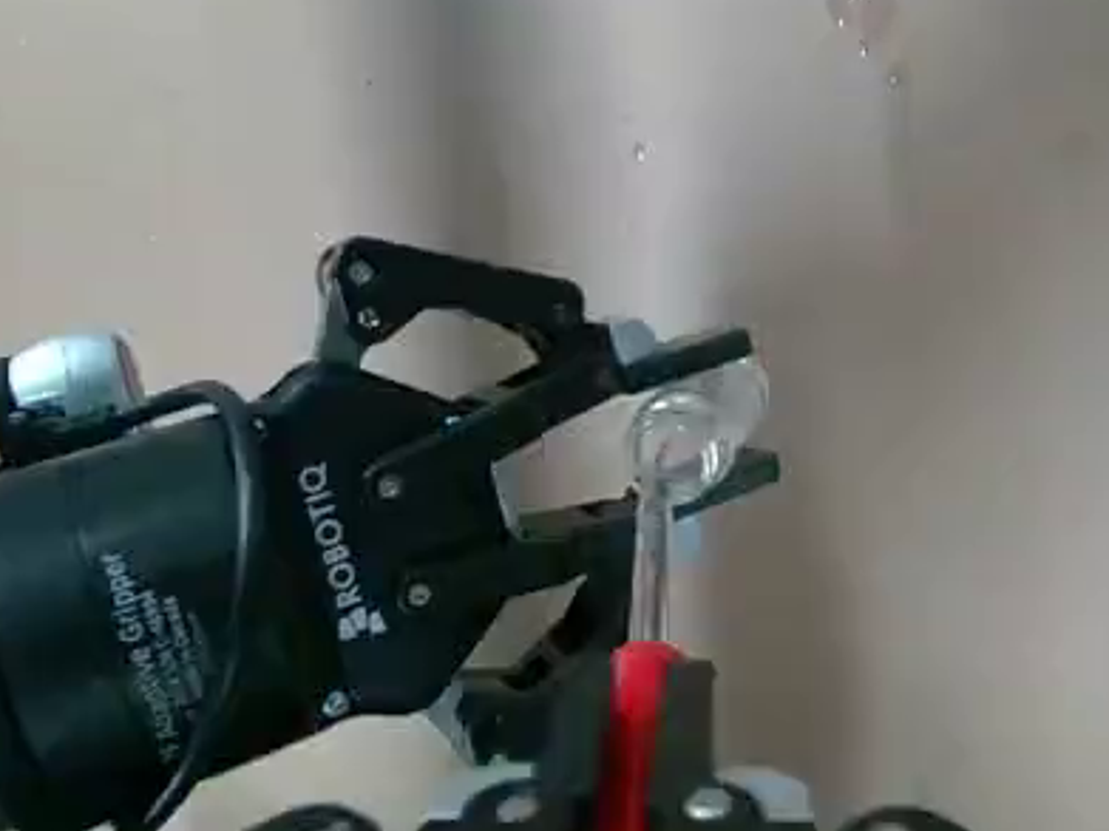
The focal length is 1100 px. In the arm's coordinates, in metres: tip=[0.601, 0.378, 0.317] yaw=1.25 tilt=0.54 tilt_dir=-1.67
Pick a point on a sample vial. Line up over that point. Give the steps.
Sample vial: pixel (693, 415)
Going straight down, the gripper lands at: (1102, 306)
Offset right in the picture ~ -0.041 m
Offset up in the picture ~ 0.015 m, after correcting for the viewing angle (in raw pixels, the point is below the landing spot)
Picture right, in the arm's axes = (cos(yaw), sin(yaw)) = (cos(1.25), sin(1.25)) = (0.315, 0.949)
Picture up, in the arm's axes = (-sin(yaw), cos(yaw)) = (-0.949, 0.315)
Move = offset right * picture right + offset up * picture up = -0.041 * (0.315, 0.949) + 0.015 * (-0.949, 0.315) = (-0.027, -0.034) m
New position = tip + move = (0.601, 0.378) + (-0.027, -0.034) = (0.574, 0.344) m
Length of the move = sqrt((-0.027)**2 + (-0.034)**2) = 0.043 m
Lined up to begin with (within 0.02 m)? 0.043 >= 0.02, so no
